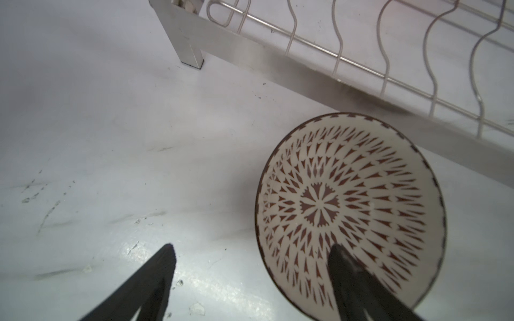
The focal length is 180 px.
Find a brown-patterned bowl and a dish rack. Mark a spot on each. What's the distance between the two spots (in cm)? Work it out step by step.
Brown-patterned bowl: at (348, 187), depth: about 14.8 cm
Dish rack: at (234, 34), depth: about 10.1 cm
Gap across the image: about 12.7 cm
Depth gap = 14.8 - 10.1 = 4.7 cm
Distance = sqrt(gap across the image^2 + depth gap^2) = sqrt(12.7^2 + 4.7^2) = 13.5 cm
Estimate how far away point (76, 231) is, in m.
0.150
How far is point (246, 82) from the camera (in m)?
0.171
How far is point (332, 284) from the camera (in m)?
0.092
